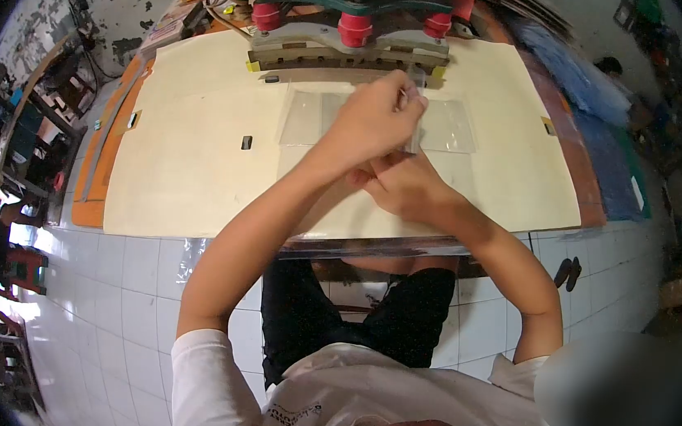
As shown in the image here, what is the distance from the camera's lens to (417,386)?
294 millimetres

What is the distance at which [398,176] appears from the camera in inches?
11.83

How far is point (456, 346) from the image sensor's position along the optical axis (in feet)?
3.63

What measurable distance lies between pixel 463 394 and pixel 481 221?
225mm

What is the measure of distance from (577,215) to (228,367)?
0.62 meters

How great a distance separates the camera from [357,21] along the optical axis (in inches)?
8.82

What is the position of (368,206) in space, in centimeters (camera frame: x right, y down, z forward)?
(3.6, -0.8, 33.3)

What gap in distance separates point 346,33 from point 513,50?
0.51 metres

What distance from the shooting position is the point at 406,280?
24.36 inches

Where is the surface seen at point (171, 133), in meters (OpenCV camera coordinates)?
(-0.296, -0.138, 0.355)

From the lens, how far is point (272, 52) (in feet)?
0.97

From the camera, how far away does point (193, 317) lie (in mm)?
236

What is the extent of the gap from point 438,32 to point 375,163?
0.686ft

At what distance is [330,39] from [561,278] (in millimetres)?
1823

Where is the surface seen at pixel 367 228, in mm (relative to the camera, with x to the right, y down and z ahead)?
(33, 20, 320)

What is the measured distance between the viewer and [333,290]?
1.11 m

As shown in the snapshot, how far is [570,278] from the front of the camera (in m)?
1.16

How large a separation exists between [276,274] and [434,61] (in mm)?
564
